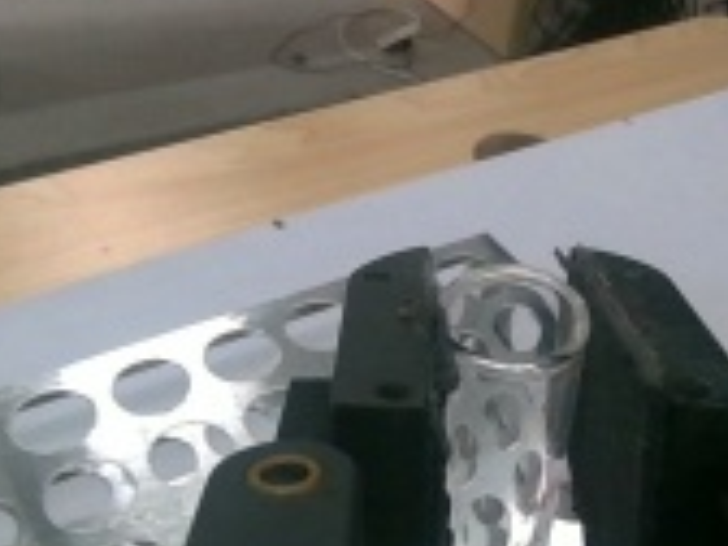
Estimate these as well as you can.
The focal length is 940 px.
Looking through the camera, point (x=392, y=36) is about 1981mm away.
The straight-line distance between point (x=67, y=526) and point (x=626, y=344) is 144mm.
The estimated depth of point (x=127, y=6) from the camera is 2022mm.
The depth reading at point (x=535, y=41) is 1895mm.
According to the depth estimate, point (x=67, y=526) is 194mm from the camera.
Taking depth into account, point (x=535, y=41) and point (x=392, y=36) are 298mm apart.
